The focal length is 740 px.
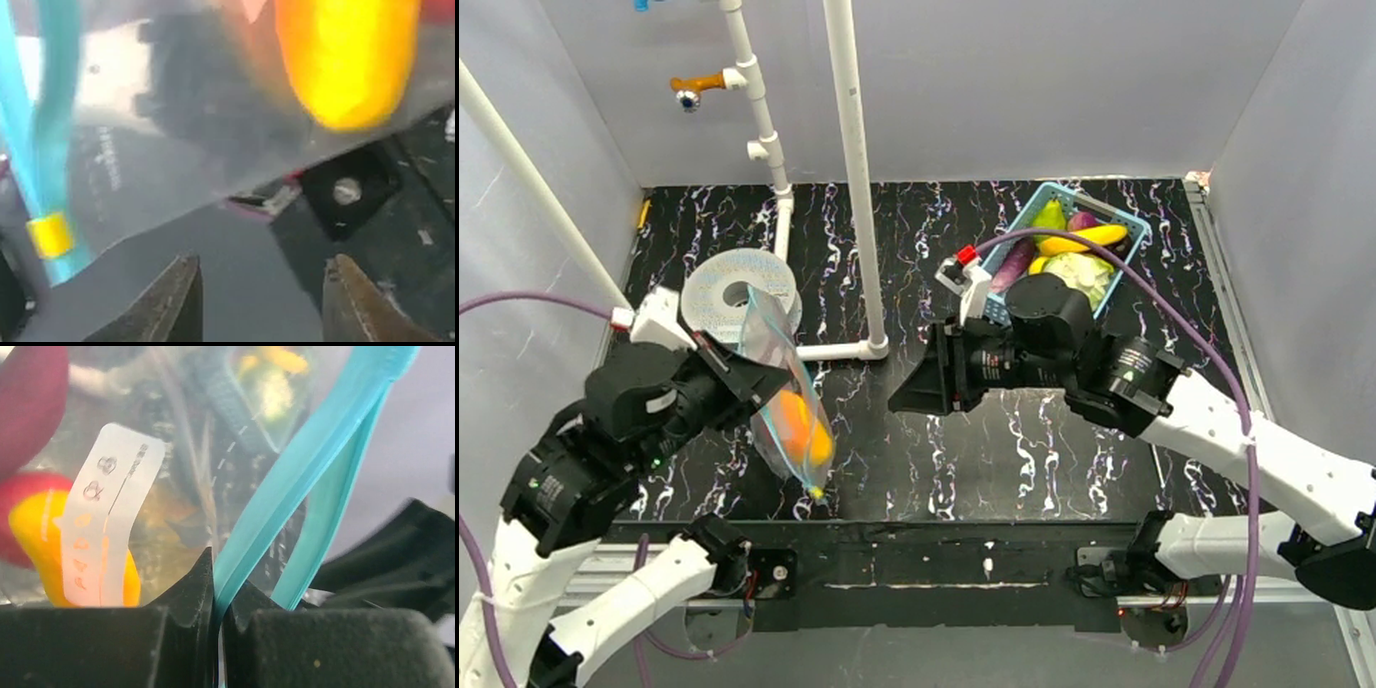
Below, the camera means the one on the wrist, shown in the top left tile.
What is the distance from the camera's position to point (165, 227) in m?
0.668

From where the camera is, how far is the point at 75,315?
0.757 meters

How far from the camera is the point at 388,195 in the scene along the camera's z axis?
0.491 m

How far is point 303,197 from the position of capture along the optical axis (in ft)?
1.801

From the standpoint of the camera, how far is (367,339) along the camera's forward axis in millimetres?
97

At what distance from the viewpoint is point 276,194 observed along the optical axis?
570 millimetres

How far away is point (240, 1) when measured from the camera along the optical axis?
0.214 m

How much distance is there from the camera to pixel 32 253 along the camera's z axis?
0.836m

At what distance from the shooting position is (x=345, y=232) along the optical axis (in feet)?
1.676
